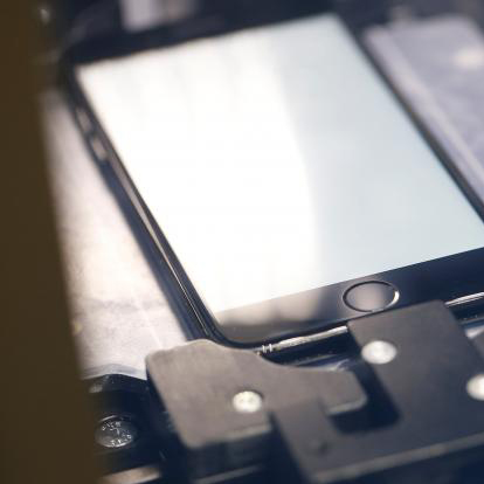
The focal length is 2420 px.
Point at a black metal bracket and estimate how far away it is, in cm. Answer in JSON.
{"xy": [467, 421], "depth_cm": 44.8}
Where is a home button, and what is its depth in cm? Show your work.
Pixel: (371, 296)
Edge pixels: (344, 298), (398, 294)
Size in the image = √((398 − 344)² + (298 − 294)²) = 54 px
Actual size ≈ 1.1 cm
Depth = focal length × actual size / size in the image = 2420 × 1.1 / 54 = 49.3 cm
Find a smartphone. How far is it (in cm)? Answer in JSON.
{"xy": [289, 181], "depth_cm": 54.3}
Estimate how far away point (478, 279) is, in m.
0.50
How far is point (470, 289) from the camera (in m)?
0.50
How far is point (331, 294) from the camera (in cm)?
50.2
